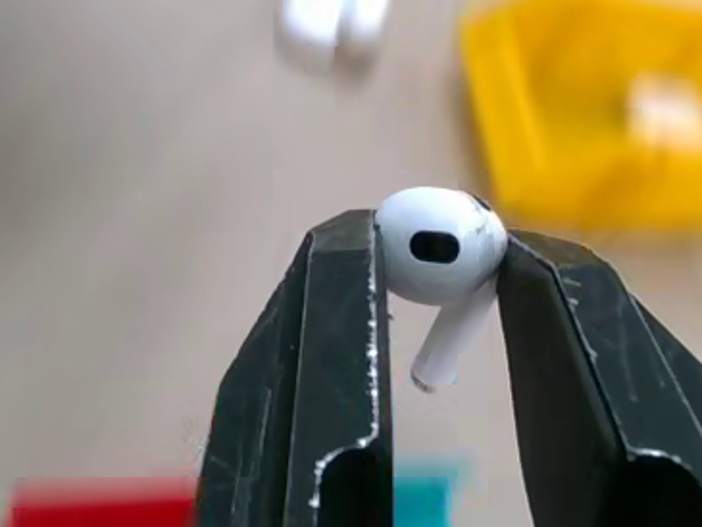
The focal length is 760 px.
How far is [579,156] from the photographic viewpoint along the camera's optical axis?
0.317m

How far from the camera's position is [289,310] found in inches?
2.92

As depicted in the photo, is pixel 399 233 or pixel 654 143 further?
pixel 654 143

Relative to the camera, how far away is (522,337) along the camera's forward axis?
8.6cm

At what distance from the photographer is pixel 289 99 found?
358mm

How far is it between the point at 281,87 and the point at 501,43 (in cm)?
10.8

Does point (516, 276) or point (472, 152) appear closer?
point (516, 276)

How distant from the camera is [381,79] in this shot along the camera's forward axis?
383mm

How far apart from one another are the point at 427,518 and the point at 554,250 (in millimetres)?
202

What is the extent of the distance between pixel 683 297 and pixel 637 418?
0.338m

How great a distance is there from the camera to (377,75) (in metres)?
0.383

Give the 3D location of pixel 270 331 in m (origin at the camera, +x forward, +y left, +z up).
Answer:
(0.072, 0.007, -0.006)

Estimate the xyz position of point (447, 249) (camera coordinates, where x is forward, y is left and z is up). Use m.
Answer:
(0.094, -0.012, 0.002)

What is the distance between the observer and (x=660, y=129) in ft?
1.311

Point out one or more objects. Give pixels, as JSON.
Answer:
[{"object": "yellow bin", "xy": [647, 125]}]

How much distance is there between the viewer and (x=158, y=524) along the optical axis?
241 millimetres

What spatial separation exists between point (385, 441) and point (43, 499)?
0.193m

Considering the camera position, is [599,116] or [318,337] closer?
[318,337]
